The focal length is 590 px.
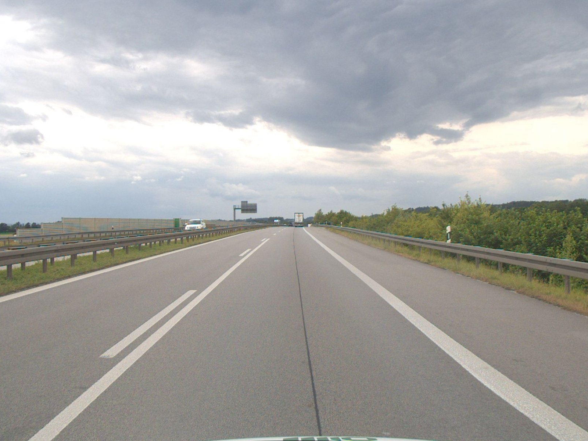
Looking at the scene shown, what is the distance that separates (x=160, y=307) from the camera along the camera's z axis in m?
10.3

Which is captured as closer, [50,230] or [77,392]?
[77,392]

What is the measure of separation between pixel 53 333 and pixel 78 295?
3.93m

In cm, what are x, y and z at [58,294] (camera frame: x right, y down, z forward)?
(-470, 140, 1190)

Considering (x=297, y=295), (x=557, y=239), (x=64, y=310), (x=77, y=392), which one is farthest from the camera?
(x=557, y=239)

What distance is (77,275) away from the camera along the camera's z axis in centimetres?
1572

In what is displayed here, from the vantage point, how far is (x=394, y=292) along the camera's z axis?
12.6 m

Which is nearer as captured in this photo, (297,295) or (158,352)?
(158,352)

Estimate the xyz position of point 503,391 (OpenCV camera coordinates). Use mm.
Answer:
(1892, 1468, 5348)

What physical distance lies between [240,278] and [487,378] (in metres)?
9.75

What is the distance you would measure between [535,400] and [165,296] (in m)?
8.03

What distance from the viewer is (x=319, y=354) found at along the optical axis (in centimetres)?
682

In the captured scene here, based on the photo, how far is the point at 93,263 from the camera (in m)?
19.1

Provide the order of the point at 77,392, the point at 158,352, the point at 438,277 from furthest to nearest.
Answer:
the point at 438,277, the point at 158,352, the point at 77,392

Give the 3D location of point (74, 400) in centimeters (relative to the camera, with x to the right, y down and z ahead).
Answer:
(-185, 145, 504)

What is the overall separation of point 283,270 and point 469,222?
13.6 metres

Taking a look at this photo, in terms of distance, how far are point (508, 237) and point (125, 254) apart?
650 inches

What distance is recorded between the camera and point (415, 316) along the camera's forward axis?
9.52 meters

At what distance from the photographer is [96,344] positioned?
7286mm

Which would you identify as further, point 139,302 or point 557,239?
point 557,239

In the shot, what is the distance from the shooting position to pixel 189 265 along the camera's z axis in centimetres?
1926

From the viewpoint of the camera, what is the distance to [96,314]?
9.43m

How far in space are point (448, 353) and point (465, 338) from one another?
932 millimetres
